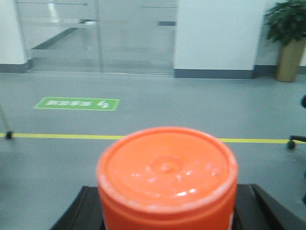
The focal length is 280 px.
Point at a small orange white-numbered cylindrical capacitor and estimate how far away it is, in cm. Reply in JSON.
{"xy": [167, 182], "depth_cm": 8.3}
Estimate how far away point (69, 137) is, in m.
2.159
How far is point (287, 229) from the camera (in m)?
0.084
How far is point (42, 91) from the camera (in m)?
3.058
